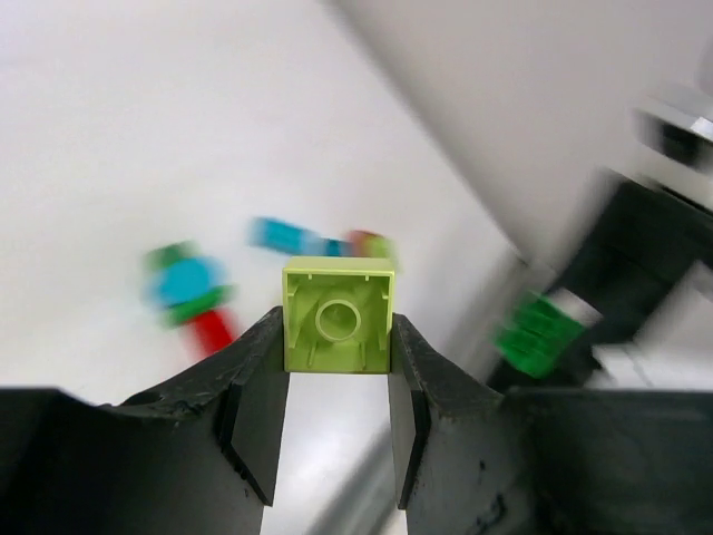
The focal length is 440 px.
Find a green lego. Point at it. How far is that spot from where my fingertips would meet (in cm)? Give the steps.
Where the fingertips would meet: pixel (338, 320), depth ≈ 14.9 cm
Green lego: pixel (338, 300), depth ≈ 12.7 cm
Ahead = object depth - fingertip depth = 12.7 - 14.9 = -2.2 cm
Right of the fingertips ≈ 0.1 cm
Down from the fingertips ≈ -0.8 cm
Straight-line distance = sqrt(ahead^2 + right^2 + down^2) = sqrt((-2.2)^2 + 0.1^2 + (-0.8)^2) = 2.3 cm
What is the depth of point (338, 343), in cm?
13.5
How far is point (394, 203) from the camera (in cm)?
68.0
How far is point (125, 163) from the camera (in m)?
0.467
